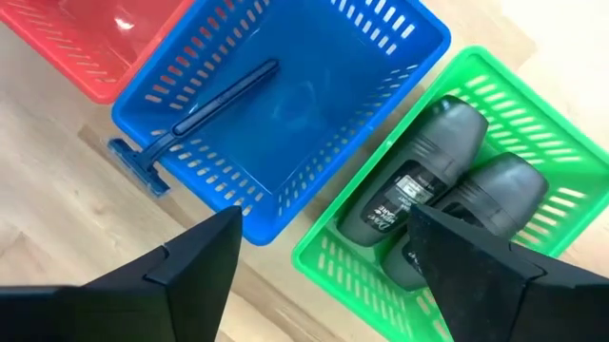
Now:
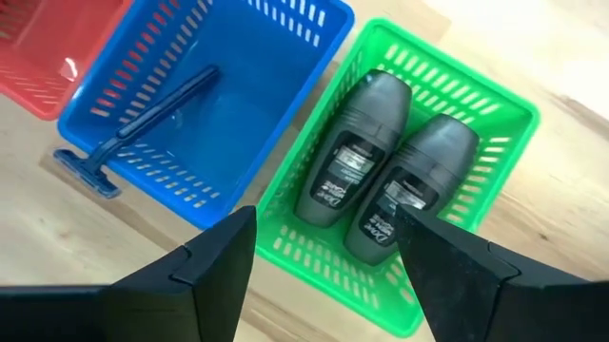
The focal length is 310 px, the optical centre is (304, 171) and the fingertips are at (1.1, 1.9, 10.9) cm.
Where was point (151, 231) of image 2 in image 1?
[186, 219]
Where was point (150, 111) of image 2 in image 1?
[208, 106]
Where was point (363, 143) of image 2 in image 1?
[425, 174]
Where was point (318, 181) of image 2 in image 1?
[371, 205]
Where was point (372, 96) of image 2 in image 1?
[447, 127]
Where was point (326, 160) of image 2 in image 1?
[385, 185]
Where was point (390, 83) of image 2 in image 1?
[468, 114]
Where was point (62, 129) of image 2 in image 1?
[116, 116]
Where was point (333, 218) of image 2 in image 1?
[376, 239]
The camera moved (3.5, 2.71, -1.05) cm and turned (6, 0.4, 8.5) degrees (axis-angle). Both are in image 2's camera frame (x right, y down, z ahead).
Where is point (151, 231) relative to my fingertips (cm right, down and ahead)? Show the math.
In image 1: (186, 219)
Lens distortion: small
With the camera's turn undone = (186, 219) rotated by (-6, -0.4, -8.5) degrees = (192, 271)
Disparity in x = 192 - 151 = 41 px
Pixels from centre = 192 - 304 = -112 px
Depth = (focal length * move right - pixels from centre * move ahead) / disparity = (310 * 3.5 - (-112) * (-1.05)) / 41 = (1085 - 117.6) / 41 = 967.4 / 41 = 23.6 cm
Right of the camera = (x - centre x) * depth / focal length = (151 - 304) * 23.6 / 310 = -11.6 cm
Down from the camera = (y - centre y) * depth / focal length = (231 - 171) * 23.6 / 310 = 4.6 cm
From the fingertips = (right, down, depth) - fingertips = (-11.6, 4.6, 23.6) - (1.1, 1.9, 10.9) = (-12.7, 2.7, 12.7) cm
Between the fingers? no
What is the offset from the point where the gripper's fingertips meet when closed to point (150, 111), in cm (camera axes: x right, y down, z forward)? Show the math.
In image 1: (208, 106)
Lens distortion: small
With the camera's turn undone = (208, 106) rotated by (-6, -0.4, -8.5) degrees = (201, 154)
Disparity in x = 201 - 150 = 51 px
Pixels from centre = 201 - 304 = -103 px
Depth = (focal length * move right - pixels from centre * move ahead) / disparity = (310 * 3.5 - (-103) * (-1.05)) / 51 = (1085 - 108.15) / 51 = 976.85 / 51 = 19.2 cm
Right of the camera = (x - centre x) * depth / focal length = (150 - 304) * 19.2 / 310 = -9.5 cm
Down from the camera = (y - centre y) * depth / focal length = (111 - 171) * 19.2 / 310 = -3.7 cm
From the fingertips = (right, down, depth) - fingertips = (-9.5, -3.7, 19.2) - (1.1, 1.9, 10.9) = (-10.6, -5.6, 8.3) cm
Between the fingers? no
